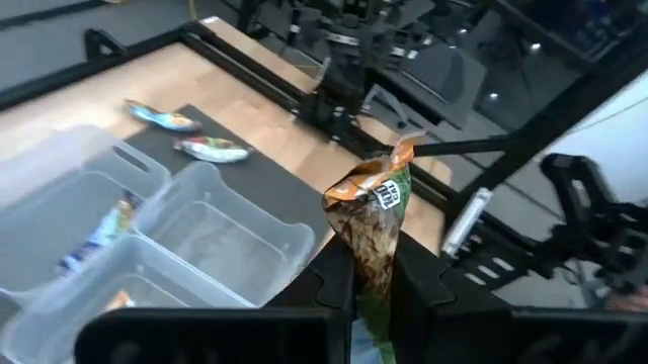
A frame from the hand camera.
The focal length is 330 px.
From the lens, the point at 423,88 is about 946 mm away.
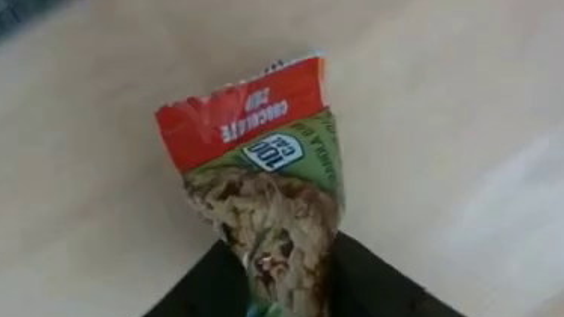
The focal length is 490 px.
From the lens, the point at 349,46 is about 105 mm away.
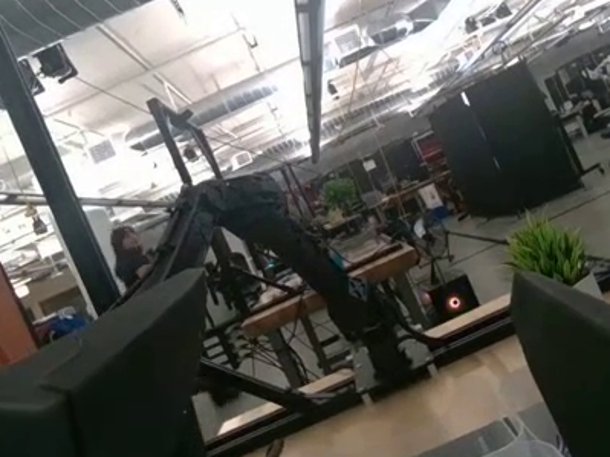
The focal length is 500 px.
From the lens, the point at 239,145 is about 5361 mm away.
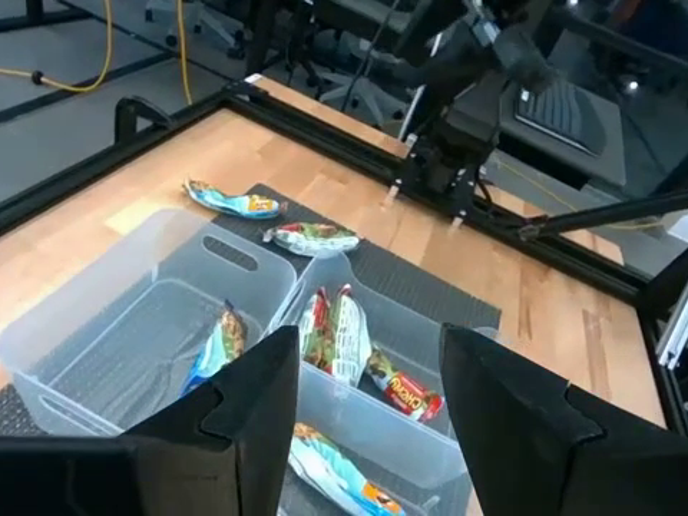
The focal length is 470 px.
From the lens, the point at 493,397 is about 78 mm away.
